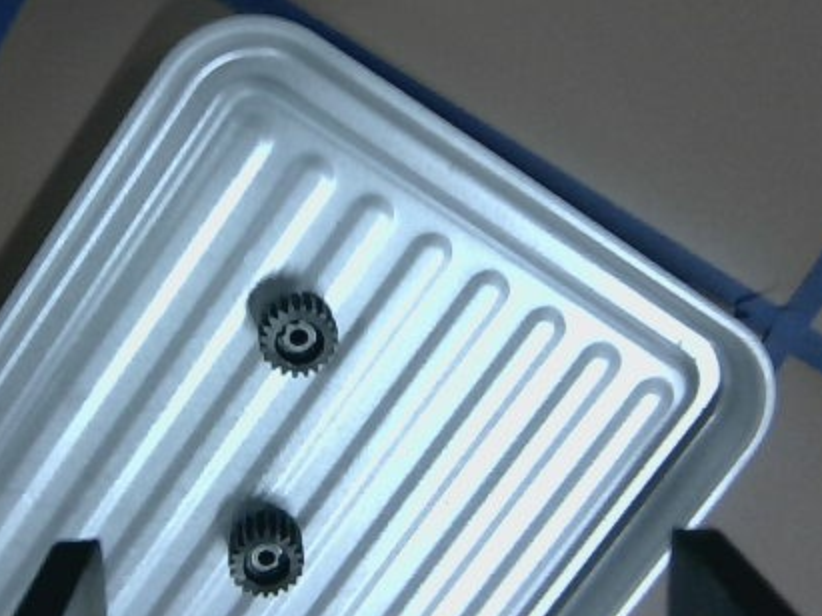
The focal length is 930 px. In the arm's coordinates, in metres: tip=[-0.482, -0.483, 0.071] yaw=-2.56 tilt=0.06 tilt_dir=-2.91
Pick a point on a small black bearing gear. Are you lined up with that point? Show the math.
Small black bearing gear: at (297, 327)
Going straight down, the gripper lands at: (334, 381)
Error right in the image ≈ -0.011 m
Error up in the image ≈ 0.018 m
Image right, in the arm's axes = (cos(yaw), sin(yaw)) = (cos(-2.56), sin(-2.56)) = (-0.836, -0.549)
Image up, in the arm's axes = (-sin(yaw), cos(yaw)) = (0.549, -0.836)
Move = error right × image right + error up × image up = -0.011 × (-0.836, -0.549) + 0.018 × (0.549, -0.836) = (0.019, -0.009) m
Target = tip + move = (-0.482, -0.483) + (0.019, -0.009) = (-0.463, -0.492) m
Distance to move = √(0.019² + (-0.009)²) = 0.021 m
Lined up (within 0.02 m)? 0.021 ≥ 0.02, so no
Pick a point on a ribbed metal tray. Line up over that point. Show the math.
Ribbed metal tray: at (533, 403)
Going straight down, the gripper lands at: (334, 381)
Error right in the image ≈ 0.056 m
Error up in the image ≈ -0.009 m
Image right, in the arm's axes = (cos(yaw), sin(yaw)) = (cos(-2.56), sin(-2.56)) = (-0.836, -0.549)
Image up, in the arm's axes = (-sin(yaw), cos(yaw)) = (0.549, -0.836)
Move = error right × image right + error up × image up = 0.056 × (-0.836, -0.549) + (-0.009) × (0.549, -0.836) = (-0.052, -0.023) m
Target = tip + move = (-0.482, -0.483) + (-0.052, -0.023) = (-0.534, -0.506) m
Distance to move = √((-0.052)² + (-0.023)²) = 0.057 m
Lined up before the move (within 0.02 m)? 0.057 ≥ 0.02, so no
